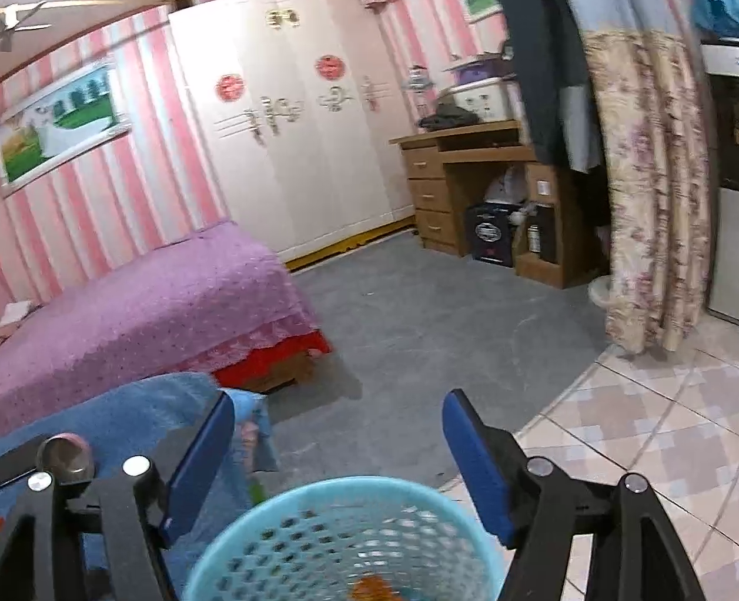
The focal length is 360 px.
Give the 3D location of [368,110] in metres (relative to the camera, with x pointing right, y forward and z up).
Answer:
(0.016, 2.477, 1.433)

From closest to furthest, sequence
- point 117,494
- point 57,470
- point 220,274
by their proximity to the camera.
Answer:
point 117,494, point 57,470, point 220,274

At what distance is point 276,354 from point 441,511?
0.98m

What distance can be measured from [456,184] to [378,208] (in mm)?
929

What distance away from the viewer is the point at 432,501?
26.0 centimetres

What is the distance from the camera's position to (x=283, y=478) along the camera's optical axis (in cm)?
90.6

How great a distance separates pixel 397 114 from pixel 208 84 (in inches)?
56.93

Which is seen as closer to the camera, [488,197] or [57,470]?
[57,470]

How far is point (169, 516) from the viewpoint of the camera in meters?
0.06

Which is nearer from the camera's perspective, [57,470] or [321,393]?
[57,470]

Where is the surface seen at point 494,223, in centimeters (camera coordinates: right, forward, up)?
(65.1, 177.7, 39.6)

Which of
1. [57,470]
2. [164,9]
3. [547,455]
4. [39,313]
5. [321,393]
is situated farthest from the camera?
[164,9]

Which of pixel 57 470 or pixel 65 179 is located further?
pixel 65 179

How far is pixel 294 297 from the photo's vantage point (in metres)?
1.13

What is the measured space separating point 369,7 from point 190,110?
1.69 metres

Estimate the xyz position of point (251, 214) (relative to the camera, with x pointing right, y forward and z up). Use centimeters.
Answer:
(-79.4, 232.1, 58.6)

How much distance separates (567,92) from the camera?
2.995 ft

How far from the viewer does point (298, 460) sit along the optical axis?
965mm

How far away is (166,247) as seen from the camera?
233.9 centimetres

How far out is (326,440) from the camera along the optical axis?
3.354ft

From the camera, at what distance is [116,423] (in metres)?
0.42

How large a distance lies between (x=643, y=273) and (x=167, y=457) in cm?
107.8

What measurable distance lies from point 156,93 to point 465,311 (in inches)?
110.76
